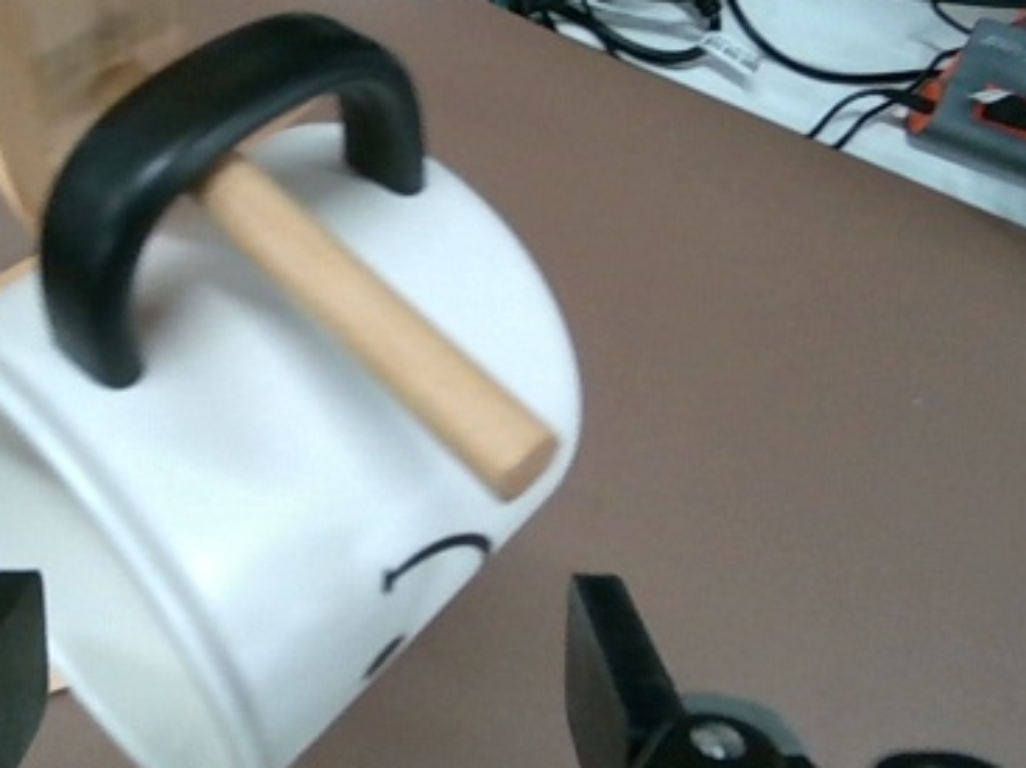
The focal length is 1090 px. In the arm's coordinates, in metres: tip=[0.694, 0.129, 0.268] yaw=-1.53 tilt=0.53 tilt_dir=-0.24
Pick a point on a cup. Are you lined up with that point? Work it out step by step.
Cup: pixel (311, 481)
Where the gripper would land: (304, 650)
Error right in the image: about -0.001 m
Error up in the image: about 0.020 m
Image right, in the arm's axes = (cos(yaw), sin(yaw)) = (cos(-1.53), sin(-1.53)) = (0.041, -0.999)
Image up, in the arm's axes = (-sin(yaw), cos(yaw)) = (0.999, 0.041)
Move = error right * image right + error up * image up = -0.001 * (0.041, -0.999) + 0.020 * (0.999, 0.041) = (0.020, 0.002) m
New position = tip + move = (0.694, 0.129) + (0.020, 0.002) = (0.714, 0.131) m
Length of the move = sqrt(0.020^2 + 0.002^2) = 0.02010 m
Lined up (within 0.02 m)? 0.02010 >= 0.02, so no
